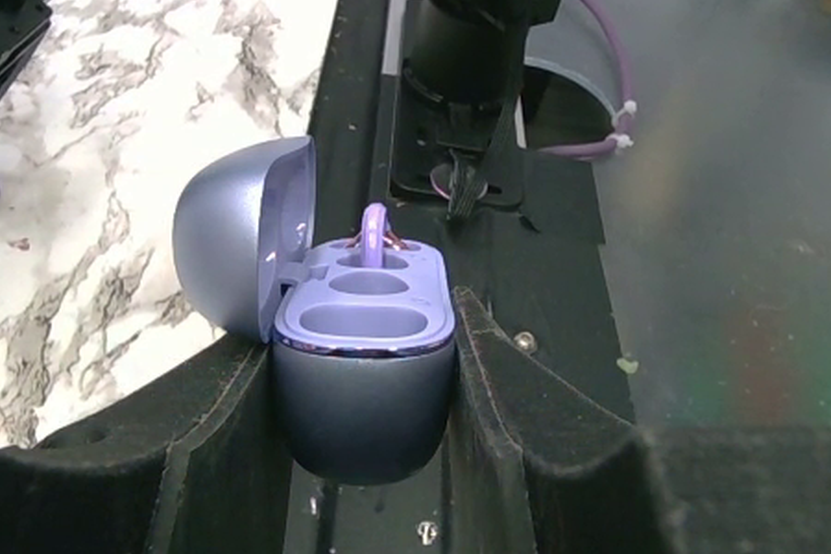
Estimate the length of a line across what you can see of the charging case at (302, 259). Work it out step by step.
True size ~ 5.3 cm
Opposite edges: (231, 153), (433, 453)
Size in the image = sqrt((433 - 231)**2 + (453 - 153)**2) = 362 px
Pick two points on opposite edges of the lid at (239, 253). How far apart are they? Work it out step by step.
True size ~ 2.8 cm
Opposite edges: (232, 332), (251, 146)
Size in the image = sqrt((251 - 232)**2 + (332 - 146)**2) = 187 px
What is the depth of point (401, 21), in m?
0.497
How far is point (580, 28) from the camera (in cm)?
53.8
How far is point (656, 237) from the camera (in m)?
0.384
